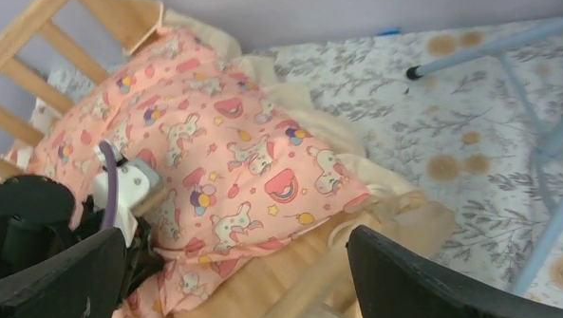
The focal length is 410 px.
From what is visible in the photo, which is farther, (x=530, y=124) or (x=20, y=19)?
(x=530, y=124)

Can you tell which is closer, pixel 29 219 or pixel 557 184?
pixel 29 219

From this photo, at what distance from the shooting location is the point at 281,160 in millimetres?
439

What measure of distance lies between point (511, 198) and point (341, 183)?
25.0 centimetres

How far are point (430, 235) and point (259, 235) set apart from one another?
0.537ft

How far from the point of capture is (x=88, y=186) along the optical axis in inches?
20.12

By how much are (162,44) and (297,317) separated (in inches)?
18.40

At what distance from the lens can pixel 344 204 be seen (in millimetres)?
420

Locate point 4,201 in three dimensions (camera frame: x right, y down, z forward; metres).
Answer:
(-0.195, 0.030, 0.267)

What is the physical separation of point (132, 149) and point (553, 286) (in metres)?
0.508

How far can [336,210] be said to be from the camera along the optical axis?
419mm

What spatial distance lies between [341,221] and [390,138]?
0.196 m

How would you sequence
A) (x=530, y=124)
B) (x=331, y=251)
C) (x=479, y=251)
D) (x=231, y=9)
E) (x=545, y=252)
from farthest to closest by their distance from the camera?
(x=231, y=9), (x=530, y=124), (x=479, y=251), (x=545, y=252), (x=331, y=251)

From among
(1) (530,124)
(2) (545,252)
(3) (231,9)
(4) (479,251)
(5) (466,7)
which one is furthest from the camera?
(3) (231,9)

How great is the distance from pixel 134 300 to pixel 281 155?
0.245 metres

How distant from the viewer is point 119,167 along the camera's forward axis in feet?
1.192

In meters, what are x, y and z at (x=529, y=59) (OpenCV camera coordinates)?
(0.337, -0.136, 0.605)

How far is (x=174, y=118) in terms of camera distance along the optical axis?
476 millimetres

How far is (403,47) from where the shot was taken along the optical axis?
2.211 ft

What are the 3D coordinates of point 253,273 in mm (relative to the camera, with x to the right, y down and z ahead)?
(-35, 136, 480)

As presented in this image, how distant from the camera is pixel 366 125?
2.077 feet

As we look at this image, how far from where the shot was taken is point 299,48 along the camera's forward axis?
0.737m
